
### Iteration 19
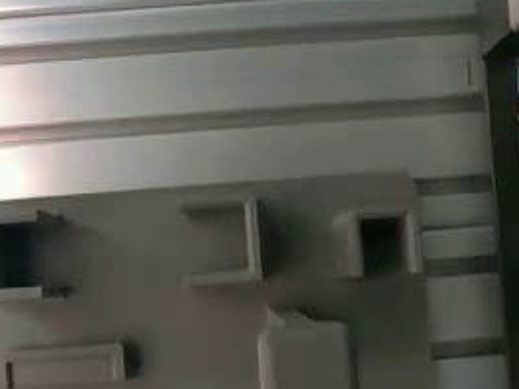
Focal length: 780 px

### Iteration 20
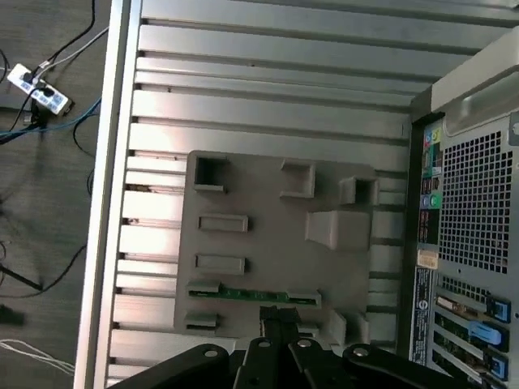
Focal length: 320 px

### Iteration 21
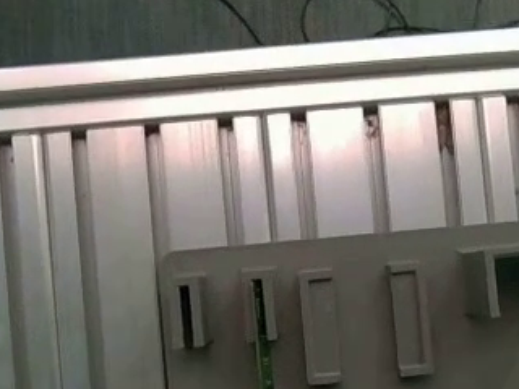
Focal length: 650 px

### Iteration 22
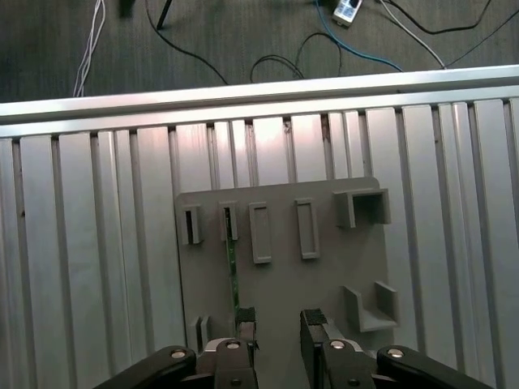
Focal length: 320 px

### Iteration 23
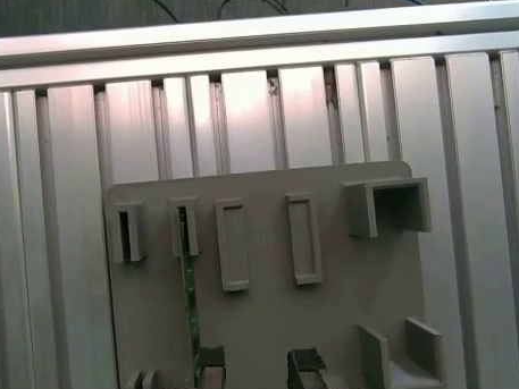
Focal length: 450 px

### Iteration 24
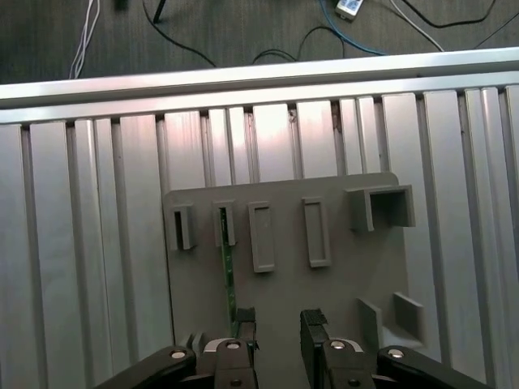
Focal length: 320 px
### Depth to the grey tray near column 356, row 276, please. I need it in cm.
The grey tray near column 356, row 276 sits about 28.0 cm away.

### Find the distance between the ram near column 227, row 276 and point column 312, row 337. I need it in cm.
Somewhere around 14.3 cm.

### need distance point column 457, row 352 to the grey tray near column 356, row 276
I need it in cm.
Straight line: 11.8 cm.

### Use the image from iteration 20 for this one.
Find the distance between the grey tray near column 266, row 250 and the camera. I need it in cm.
It's about 36.3 cm away.

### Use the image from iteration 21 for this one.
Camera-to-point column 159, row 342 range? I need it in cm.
34.4 cm.

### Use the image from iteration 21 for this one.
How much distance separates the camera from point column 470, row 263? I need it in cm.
Roughly 31.8 cm.

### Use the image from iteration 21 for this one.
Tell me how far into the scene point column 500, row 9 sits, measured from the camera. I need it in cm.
That's 121.7 cm.

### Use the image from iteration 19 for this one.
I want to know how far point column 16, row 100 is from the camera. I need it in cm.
37.9 cm or so.

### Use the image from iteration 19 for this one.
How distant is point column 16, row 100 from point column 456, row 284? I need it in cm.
Roughly 23.1 cm in a straight line.

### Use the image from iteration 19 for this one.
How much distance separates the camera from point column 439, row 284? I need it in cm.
That's 37.3 cm.

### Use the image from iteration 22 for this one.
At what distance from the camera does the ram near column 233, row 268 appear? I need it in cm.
Around 31.2 cm.

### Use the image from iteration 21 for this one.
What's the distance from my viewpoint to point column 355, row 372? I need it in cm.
Looks like 32.7 cm.

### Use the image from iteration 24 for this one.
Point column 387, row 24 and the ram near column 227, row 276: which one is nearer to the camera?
The ram near column 227, row 276 is closest.

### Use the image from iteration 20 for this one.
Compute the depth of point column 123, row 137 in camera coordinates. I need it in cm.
Around 37.2 cm.

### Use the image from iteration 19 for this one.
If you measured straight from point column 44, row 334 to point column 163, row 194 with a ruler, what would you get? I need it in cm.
Just about 8.6 cm.

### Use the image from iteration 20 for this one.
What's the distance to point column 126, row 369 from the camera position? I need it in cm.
The depth is 35.7 cm.

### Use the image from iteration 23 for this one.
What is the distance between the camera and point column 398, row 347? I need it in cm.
I'd say 30.6 cm.

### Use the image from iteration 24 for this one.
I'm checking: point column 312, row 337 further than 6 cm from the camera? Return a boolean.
true

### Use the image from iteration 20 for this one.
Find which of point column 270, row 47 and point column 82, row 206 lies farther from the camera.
Probably point column 82, row 206.

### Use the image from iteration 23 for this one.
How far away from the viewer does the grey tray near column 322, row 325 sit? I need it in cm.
I'd estimate 30.2 cm.

